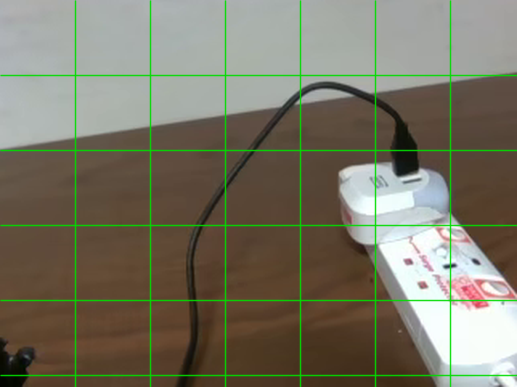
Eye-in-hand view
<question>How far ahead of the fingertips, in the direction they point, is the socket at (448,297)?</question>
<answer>17.4 cm</answer>
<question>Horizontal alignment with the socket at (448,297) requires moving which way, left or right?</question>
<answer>right</answer>
